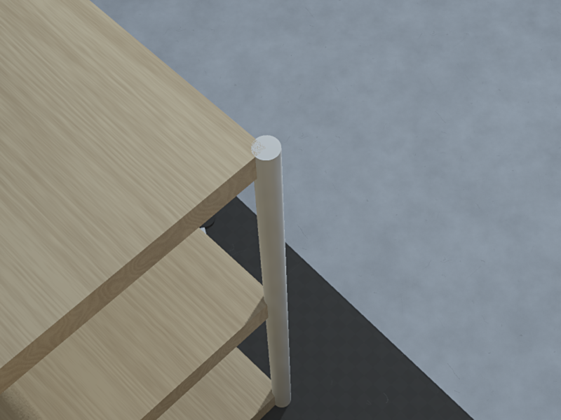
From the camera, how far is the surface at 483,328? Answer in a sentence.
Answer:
Along the camera's viewing axis, the surface at 483,328 is 143 cm out.
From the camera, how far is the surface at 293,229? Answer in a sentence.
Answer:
Along the camera's viewing axis, the surface at 293,229 is 152 cm out.
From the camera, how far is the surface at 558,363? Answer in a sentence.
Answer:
Along the camera's viewing axis, the surface at 558,363 is 140 cm out.
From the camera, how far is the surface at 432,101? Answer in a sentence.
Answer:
Along the camera's viewing axis, the surface at 432,101 is 164 cm out.
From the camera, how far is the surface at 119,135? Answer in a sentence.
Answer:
Along the camera's viewing axis, the surface at 119,135 is 43 cm out.
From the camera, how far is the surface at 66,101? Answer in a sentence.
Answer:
Along the camera's viewing axis, the surface at 66,101 is 44 cm out.
